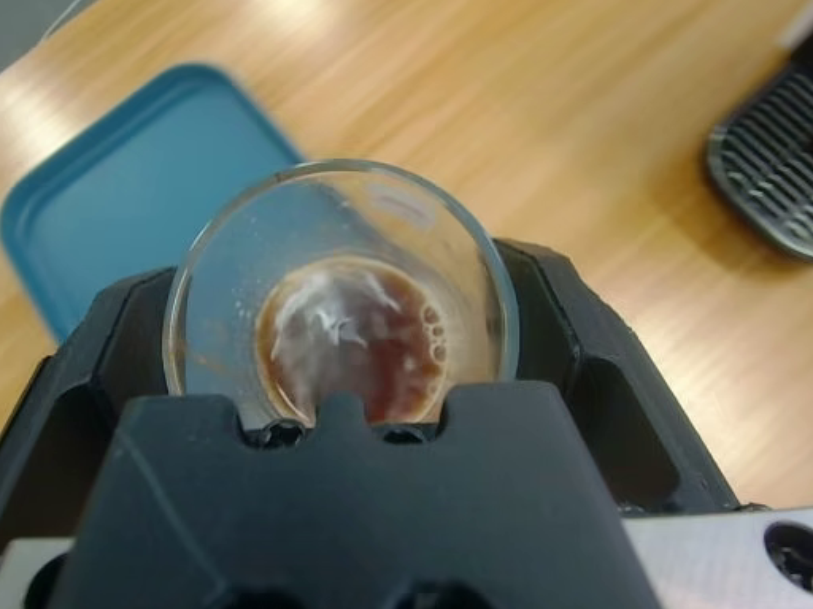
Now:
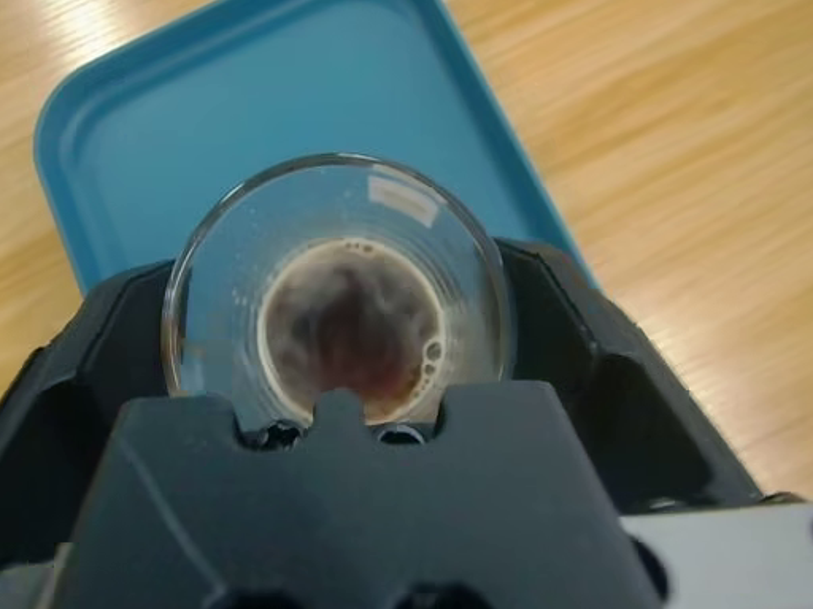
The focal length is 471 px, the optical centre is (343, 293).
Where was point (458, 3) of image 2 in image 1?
[263, 80]
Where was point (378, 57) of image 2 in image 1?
[218, 126]
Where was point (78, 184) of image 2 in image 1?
[33, 255]
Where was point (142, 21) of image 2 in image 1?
[60, 138]
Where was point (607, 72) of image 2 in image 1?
[365, 100]
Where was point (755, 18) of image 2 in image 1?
[455, 40]
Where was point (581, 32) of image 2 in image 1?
[345, 79]
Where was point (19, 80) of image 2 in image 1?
out of view
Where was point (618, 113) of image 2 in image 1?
[377, 124]
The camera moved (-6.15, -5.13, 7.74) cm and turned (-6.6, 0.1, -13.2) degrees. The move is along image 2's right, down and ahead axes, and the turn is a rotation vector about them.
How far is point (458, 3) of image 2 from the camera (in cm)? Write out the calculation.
Same point in image 1: (263, 80)
Lens distortion: small
With the camera's turn undone = (263, 80) rotated by (6.6, -0.1, 13.2) degrees = (318, -3)
Disparity in x = 318 - 458 = -140 px
Pixels from centre = 318 - 343 = -25 px
Depth = (focal length * move right - pixels from centre * move ahead) / disparity = (471 * (-6.15) - (-25) * 7.74) / (-140) = (-2896.65 - (-193.5)) / (-140) = -2703.15 / (-140) = 19.3 cm
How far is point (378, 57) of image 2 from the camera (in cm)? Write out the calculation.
Same point in image 1: (218, 126)
Lens distortion: small
With the camera's turn undone = (218, 126) rotated by (6.6, -0.1, 13.2) degrees = (261, 36)
Disparity in x = 261 - 378 = -117 px
Pixels from centre = 261 - 343 = -82 px
Depth = (focal length * move right - pixels from centre * move ahead) / disparity = (471 * (-6.15) - (-82) * 7.74) / (-117) = (-2896.65 - (-634.68)) / (-117) = -2261.97 / (-117) = 19.3 cm
